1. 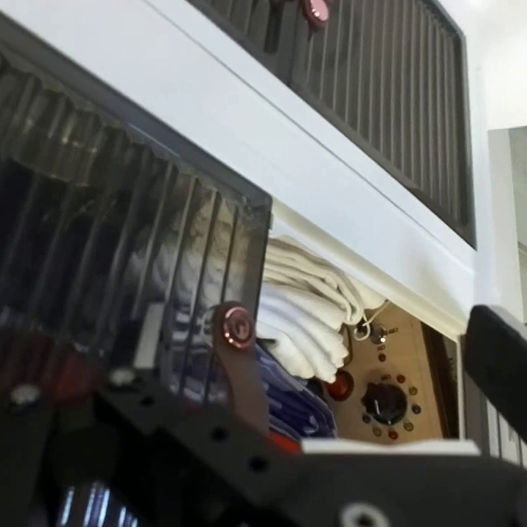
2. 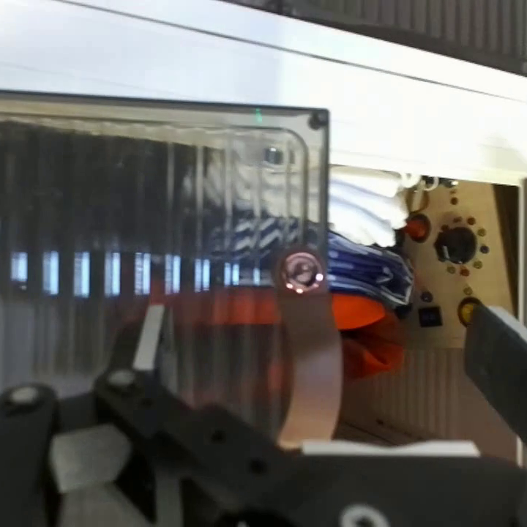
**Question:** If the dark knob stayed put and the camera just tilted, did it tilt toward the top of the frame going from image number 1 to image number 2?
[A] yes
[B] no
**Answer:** B

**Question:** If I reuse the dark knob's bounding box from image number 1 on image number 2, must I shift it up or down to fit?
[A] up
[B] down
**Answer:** A

